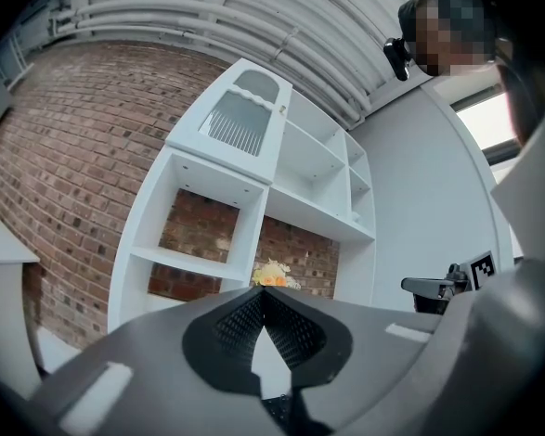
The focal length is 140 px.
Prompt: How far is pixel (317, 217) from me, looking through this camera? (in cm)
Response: Its depth is about 56.6 cm.

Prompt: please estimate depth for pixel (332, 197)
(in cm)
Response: 68.9 cm or so.

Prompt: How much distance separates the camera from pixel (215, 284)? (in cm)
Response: 55.0 cm from the camera.

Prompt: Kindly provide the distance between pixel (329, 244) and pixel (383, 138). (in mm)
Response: Estimated: 1176 mm.

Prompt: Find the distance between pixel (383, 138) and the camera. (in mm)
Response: It's roughly 1061 mm from the lens.

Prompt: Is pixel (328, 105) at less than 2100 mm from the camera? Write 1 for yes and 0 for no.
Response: 1

